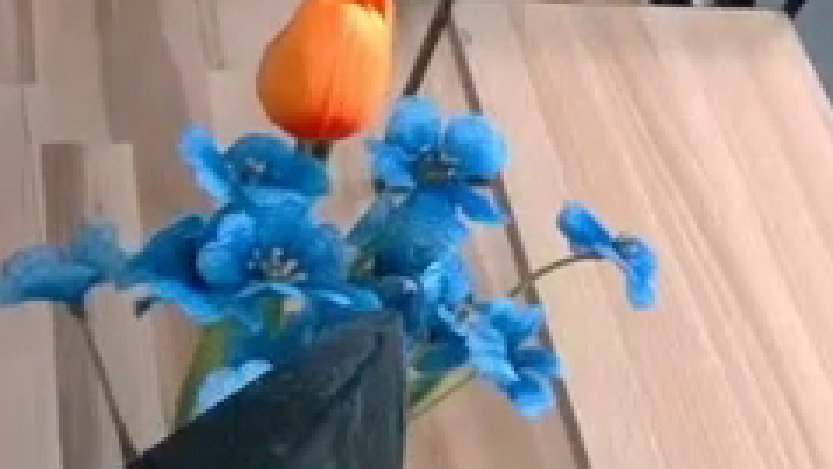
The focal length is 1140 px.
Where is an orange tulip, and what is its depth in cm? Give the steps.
Position in the image: (323, 68)
Edges: (260, 59), (390, 59)
Size in pixels = 390 - 260 = 130 px
Real size ~ 3.3 cm
Distance from the camera = focal length * real size / size in pixels = 1140 * 3.3 / 130 = 28.9 cm
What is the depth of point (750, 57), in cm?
59.2
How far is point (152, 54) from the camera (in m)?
0.642
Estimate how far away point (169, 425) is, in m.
0.522
